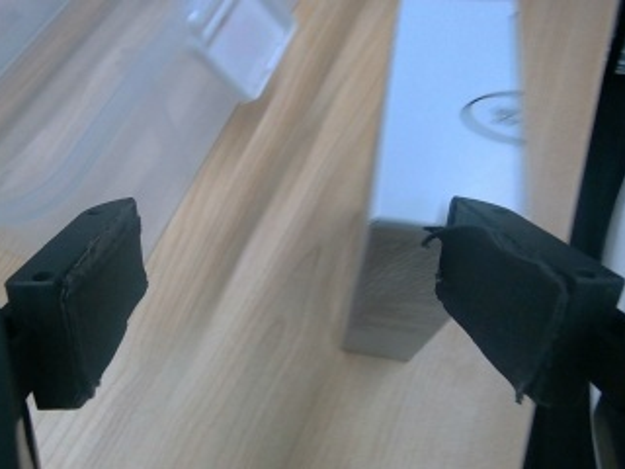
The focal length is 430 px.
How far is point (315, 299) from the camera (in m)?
0.234
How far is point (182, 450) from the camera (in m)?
0.207
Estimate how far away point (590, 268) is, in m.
0.071
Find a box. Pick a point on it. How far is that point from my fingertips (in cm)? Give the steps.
Where the fingertips would meet: pixel (301, 242), depth ≈ 11.2 cm
Box: pixel (446, 167), depth ≈ 13.0 cm
Ahead = object depth - fingertip depth = 13.0 - 11.2 = 1.8 cm
Right of the fingertips ≈ 4.6 cm
Down from the fingertips ≈ -2.3 cm
Total distance = √(ahead² + right² + down²) = √(1.8² + 4.6² + (-2.3)²) = 5.4 cm
